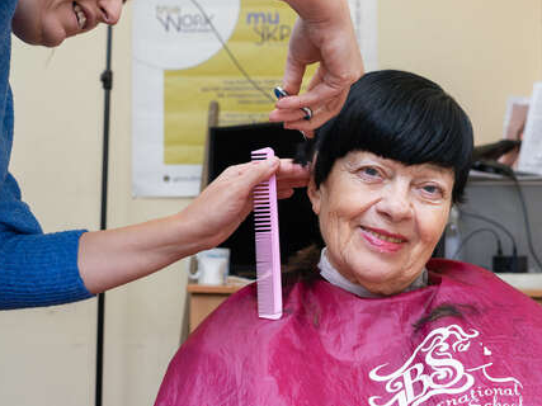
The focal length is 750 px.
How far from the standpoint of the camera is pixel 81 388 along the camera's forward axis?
2.73 meters

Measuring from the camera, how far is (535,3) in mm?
2704

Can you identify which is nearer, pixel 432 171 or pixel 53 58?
pixel 432 171

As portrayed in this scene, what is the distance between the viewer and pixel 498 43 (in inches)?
107

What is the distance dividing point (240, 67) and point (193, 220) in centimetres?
180

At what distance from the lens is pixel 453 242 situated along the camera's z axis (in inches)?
90.4

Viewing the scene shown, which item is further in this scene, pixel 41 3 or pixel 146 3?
pixel 146 3

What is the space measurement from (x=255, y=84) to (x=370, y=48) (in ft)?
1.43

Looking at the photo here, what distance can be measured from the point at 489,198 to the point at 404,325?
117cm

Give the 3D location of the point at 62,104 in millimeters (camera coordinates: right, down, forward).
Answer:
(-763, -361, 2771)

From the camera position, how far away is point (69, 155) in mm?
2772

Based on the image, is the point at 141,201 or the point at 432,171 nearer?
the point at 432,171

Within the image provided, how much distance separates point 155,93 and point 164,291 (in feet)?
2.38

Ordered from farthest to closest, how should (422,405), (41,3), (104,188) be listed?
(104,188), (422,405), (41,3)

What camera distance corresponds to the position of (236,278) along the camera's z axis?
218cm

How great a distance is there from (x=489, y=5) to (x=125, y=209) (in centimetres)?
152

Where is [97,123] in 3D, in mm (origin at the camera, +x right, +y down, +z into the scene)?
(-637, -291, 2769)

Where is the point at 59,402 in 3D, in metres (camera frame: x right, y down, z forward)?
(-0.77, 0.72, 2.73)

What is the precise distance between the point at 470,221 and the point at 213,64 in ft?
3.59

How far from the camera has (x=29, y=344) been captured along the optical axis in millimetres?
2745

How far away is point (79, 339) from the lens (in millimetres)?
2751

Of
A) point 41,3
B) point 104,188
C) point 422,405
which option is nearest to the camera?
point 41,3

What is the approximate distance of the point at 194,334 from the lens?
4.23ft
